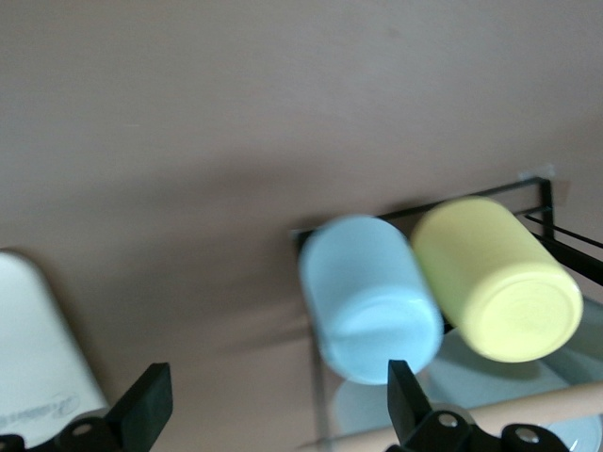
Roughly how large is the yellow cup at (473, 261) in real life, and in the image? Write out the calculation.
True span ~ 10.1 cm
Endpoints: (428, 213), (555, 349)
Span in the image = sqrt((555 - 428)**2 + (349 - 213)**2) = 186 px
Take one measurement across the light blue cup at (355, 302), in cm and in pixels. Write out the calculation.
True span ~ 6.8 cm
Endpoints: (312, 318), (422, 279)
Span in the image = sqrt((422 - 312)**2 + (318 - 279)**2) = 117 px
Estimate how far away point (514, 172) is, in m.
0.321
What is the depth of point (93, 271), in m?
0.331
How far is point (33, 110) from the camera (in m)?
0.288
